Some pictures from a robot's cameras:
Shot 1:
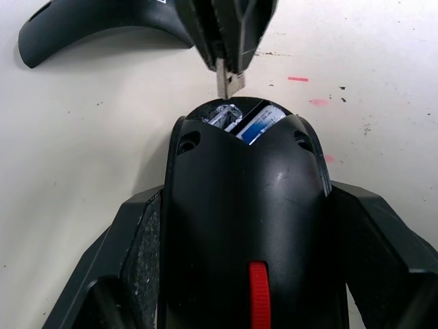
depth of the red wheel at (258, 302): 6.4cm.
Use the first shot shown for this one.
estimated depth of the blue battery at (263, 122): 10.4cm.
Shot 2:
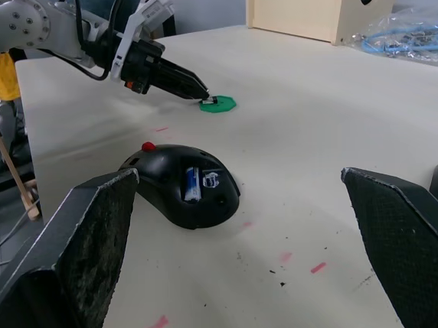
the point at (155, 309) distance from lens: 15.8cm.
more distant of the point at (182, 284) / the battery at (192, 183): The battery at (192, 183).
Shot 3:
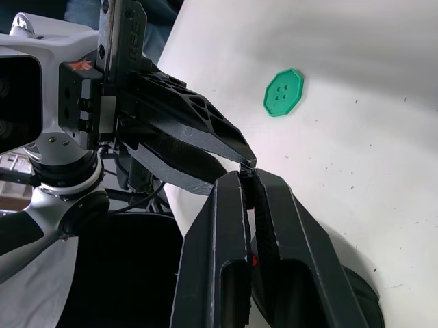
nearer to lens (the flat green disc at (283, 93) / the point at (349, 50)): The point at (349, 50).
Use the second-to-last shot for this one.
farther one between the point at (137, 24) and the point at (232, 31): The point at (232, 31).
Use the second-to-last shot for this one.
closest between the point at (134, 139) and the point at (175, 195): The point at (175, 195).
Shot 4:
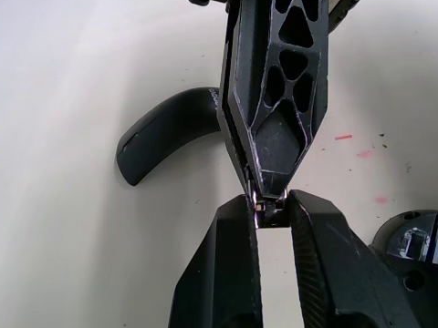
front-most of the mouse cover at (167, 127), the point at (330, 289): The point at (330, 289).
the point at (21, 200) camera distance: 30.6cm.
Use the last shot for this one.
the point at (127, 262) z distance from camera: 23.8cm.
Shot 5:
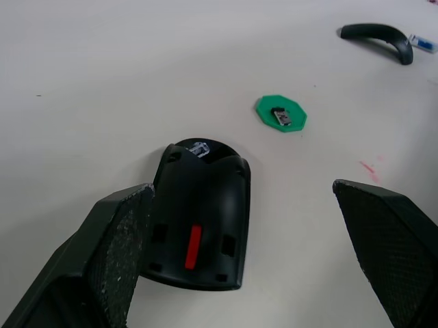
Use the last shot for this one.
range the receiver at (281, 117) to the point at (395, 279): 18.1cm.
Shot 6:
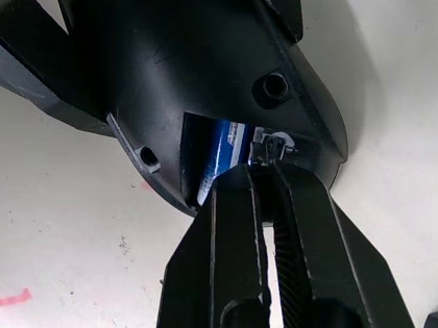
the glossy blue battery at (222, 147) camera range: 11.1cm.
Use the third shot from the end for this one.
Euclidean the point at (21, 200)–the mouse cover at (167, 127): 14.6cm.
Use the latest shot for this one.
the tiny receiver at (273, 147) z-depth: 10.6cm.
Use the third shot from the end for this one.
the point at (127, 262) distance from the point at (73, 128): 16.2cm.
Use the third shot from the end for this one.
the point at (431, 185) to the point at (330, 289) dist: 17.8cm.
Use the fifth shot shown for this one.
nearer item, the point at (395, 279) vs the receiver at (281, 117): The point at (395, 279).
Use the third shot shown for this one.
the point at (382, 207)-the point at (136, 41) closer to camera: The point at (136, 41).
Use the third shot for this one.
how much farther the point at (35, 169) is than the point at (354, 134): 6.5cm.
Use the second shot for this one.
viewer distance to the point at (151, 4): 31.7cm.
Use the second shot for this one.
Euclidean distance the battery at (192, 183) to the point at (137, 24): 20.9cm.
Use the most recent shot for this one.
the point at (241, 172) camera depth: 10.0cm.
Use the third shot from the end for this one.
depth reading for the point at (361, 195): 21.4cm.
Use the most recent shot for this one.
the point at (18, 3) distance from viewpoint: 10.0cm.
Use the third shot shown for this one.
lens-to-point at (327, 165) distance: 20.3cm.
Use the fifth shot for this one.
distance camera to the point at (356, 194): 8.7cm.
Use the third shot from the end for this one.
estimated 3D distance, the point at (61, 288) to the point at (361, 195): 20.4cm.
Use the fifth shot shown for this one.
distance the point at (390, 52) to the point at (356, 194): 42.2cm.
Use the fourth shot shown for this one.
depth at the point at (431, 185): 20.3cm.
